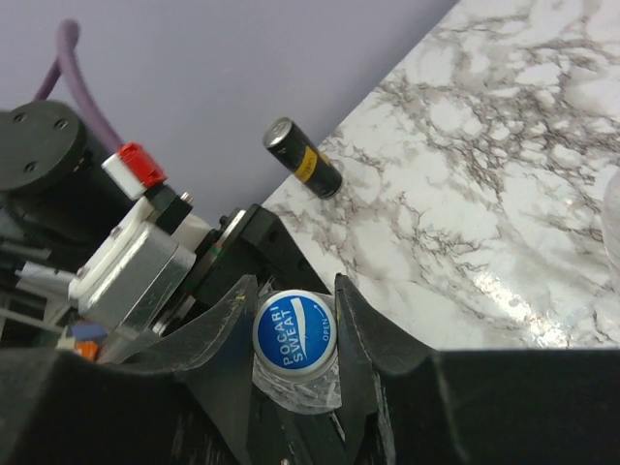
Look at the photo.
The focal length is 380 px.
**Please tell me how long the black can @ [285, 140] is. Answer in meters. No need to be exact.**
~0.15 meters

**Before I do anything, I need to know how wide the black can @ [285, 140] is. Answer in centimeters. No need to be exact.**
~5 centimeters

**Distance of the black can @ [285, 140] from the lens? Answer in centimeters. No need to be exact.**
~54 centimeters

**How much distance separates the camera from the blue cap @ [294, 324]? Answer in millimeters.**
~127 millimeters

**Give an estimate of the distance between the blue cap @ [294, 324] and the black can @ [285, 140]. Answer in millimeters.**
~445 millimeters

